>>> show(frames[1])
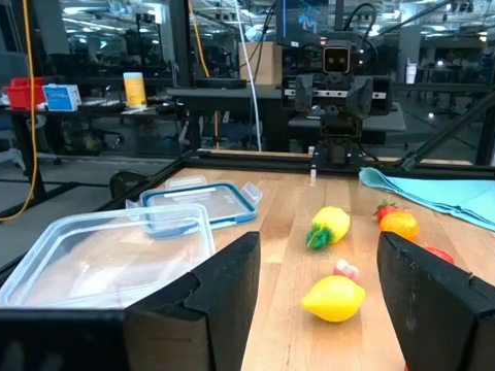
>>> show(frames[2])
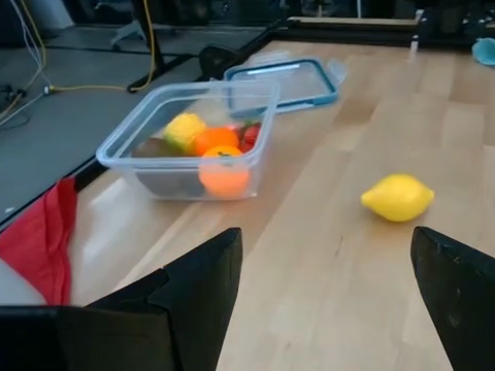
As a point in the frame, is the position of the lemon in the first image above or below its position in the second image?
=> below
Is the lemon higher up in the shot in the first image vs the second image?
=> no
